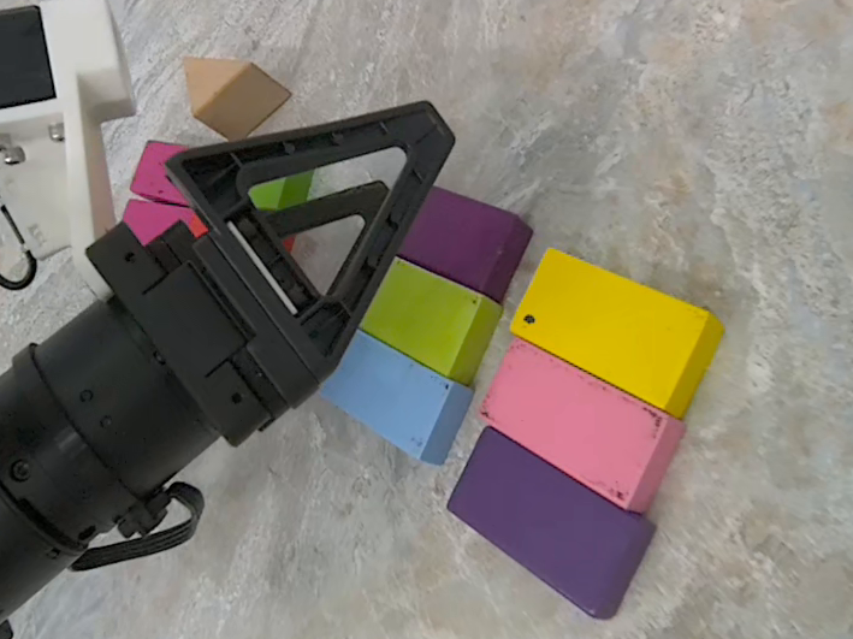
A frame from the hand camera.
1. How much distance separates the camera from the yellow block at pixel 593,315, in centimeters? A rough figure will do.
Depth: 26 centimeters.
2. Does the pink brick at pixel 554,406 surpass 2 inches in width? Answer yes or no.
No
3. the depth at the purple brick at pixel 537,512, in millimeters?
250 millimeters.
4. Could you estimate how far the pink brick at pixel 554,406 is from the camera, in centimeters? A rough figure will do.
It's roughly 26 centimeters from the lens.
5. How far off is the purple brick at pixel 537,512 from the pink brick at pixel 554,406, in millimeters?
The distance is about 31 millimeters.
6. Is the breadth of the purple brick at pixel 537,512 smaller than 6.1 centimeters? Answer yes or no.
Yes
